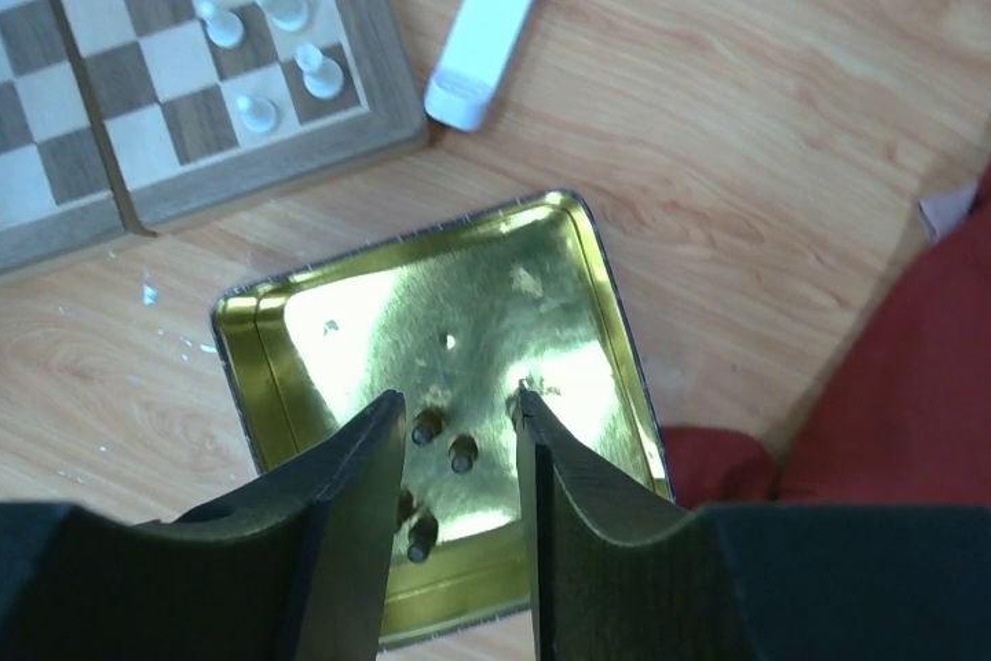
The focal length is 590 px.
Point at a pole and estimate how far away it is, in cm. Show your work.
Position in the image: (476, 55)
Edges: (445, 44), (506, 70)
Span in the image = √((506 − 445)² + (70 − 44)²) = 66 px
Real span ≈ 3.1 cm
Distance = focal length × real span / span in the image = 590 × 3.1 / 66 = 27.7 cm
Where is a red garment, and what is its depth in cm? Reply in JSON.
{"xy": [979, 386], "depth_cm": 25.0}
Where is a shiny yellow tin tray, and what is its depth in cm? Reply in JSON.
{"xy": [359, 303], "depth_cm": 30.0}
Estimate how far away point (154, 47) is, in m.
0.27
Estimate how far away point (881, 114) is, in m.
0.29
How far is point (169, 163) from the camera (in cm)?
27.5
